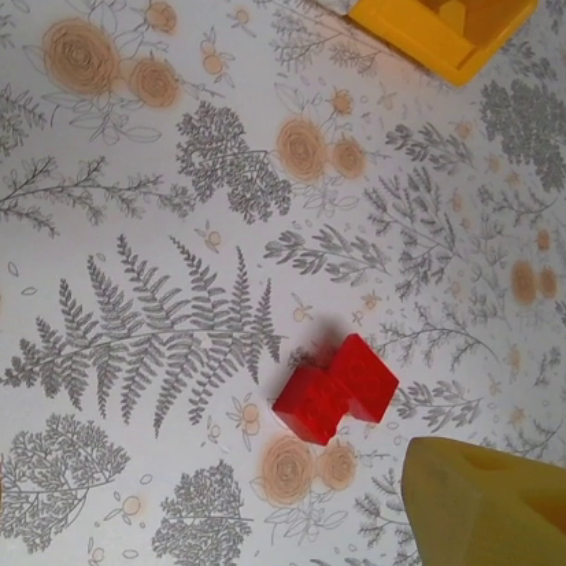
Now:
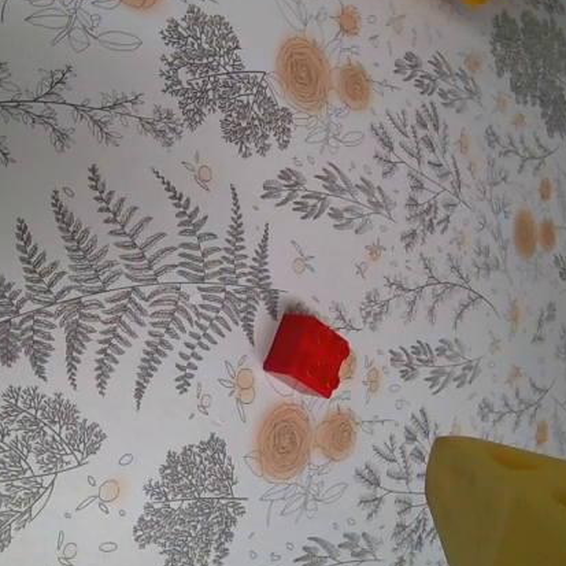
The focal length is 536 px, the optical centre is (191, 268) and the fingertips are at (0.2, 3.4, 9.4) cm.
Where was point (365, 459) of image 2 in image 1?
[364, 490]
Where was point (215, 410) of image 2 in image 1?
[224, 440]
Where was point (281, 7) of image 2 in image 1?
[280, 96]
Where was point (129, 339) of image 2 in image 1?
[149, 377]
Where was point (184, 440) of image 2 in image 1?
[196, 465]
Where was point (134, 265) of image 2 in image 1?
[154, 315]
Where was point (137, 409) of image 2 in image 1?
[156, 436]
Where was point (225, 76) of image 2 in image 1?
[231, 156]
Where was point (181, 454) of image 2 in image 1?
[193, 477]
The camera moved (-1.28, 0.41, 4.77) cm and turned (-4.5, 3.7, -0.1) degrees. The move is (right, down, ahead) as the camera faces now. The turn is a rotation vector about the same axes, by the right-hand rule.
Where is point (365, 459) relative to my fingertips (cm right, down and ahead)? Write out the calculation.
Match in image 1: (364, 490)
Lens distortion: small
With the camera's turn undone = (364, 490) rotated by (4.5, -3.7, 0.1) degrees = (322, 439)
Disparity in x = 322 - 365 = -43 px
Pixels from centre = 322 - 191 = 131 px
Depth = (focal length · move right - pixels from centre · move ahead) / disparity = (536 · (-1.28) - 131 · 4.77) / (-43) = (-686.08 - 624.87) / (-43) = -1310.95 / (-43) = 30.5 cm
Right of the camera ≈ 10.0 cm
Down from the camera ≈ 11.0 cm
Offset = (right, down, depth) - fingertips = (10.0, 11.0, 30.5) - (0.2, 3.4, 9.4) = (9.8, 7.6, 21.1) cm
Would closing now pinch that exact spot? no
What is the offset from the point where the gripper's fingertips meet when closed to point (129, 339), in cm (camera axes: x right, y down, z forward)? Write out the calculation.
Match in image 1: (149, 377)
Lens distortion: small
With the camera's turn undone = (149, 377) rotated by (4.5, -3.7, 0.1) degrees = (115, 334)
Disparity in x = 115 - 129 = -14 px
Pixels from centre = 115 - 191 = -76 px
Depth = (focal length · move right - pixels from centre · move ahead) / disparity = (536 · (-1.28) - (-76) · 4.77) / (-14) = (-686.08 - (-362.52)) / (-14) = -323.56 / (-14) = 23.1 cm
Right of the camera = (x - centre x) · depth / focal length = (129 - 191) · 23.1 / 536 = -2.7 cm
Down from the camera = (y - centre y) · depth / focal length = (339 - 268) · 23.1 / 536 = 3.1 cm
Offset = (right, down, depth) - fingertips = (-2.7, 3.1, 23.1) - (0.2, 3.4, 9.4) = (-2.9, -0.3, 13.7) cm
Would closing now pinch that exact spot? no
